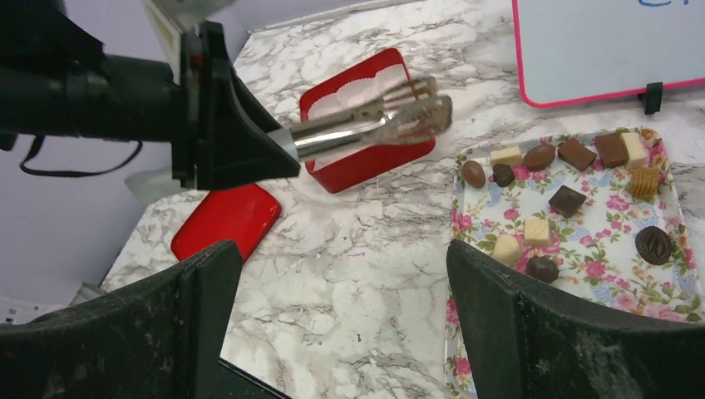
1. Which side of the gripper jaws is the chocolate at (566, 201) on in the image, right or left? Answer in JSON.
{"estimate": "right"}
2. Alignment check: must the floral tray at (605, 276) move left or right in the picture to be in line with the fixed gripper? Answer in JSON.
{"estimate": "left"}
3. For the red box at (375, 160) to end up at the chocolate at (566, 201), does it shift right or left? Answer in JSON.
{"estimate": "right"}
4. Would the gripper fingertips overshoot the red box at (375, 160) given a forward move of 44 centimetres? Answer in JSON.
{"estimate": true}
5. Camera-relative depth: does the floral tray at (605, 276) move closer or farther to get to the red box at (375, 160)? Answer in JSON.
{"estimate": "farther"}
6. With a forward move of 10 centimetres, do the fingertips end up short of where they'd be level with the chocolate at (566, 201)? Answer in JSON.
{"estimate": true}
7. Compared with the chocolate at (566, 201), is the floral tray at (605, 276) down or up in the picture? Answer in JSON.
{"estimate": "down"}
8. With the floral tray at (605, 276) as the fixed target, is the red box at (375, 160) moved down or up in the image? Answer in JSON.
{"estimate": "down"}
